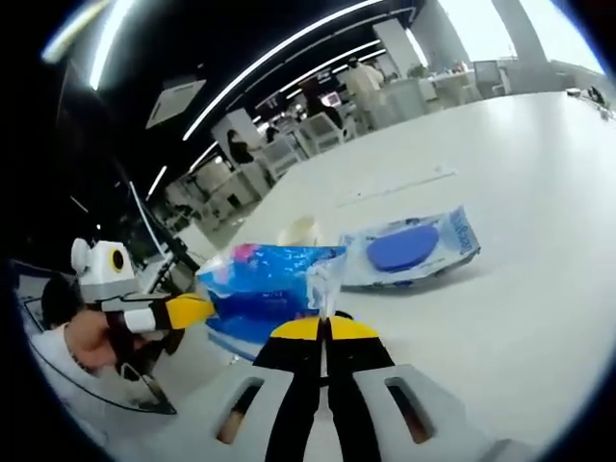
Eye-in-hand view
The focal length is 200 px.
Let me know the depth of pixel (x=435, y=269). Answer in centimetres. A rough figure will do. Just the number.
20
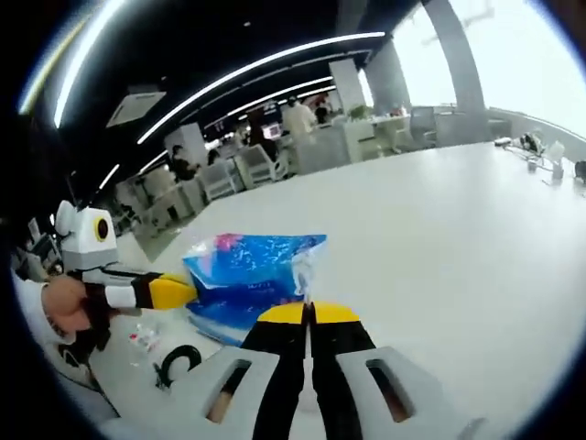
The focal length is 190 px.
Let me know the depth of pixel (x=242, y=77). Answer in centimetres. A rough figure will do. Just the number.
383
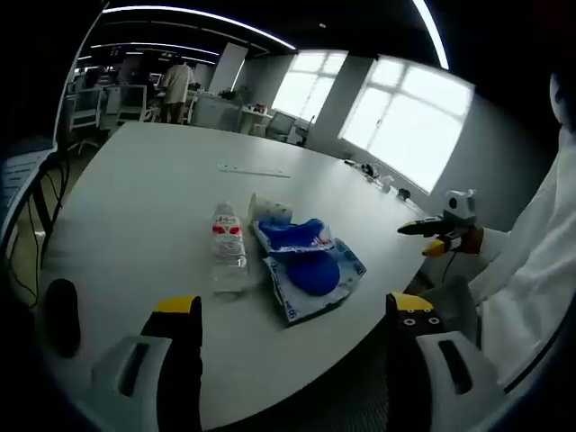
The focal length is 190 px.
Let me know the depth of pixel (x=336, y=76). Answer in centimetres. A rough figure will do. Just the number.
282
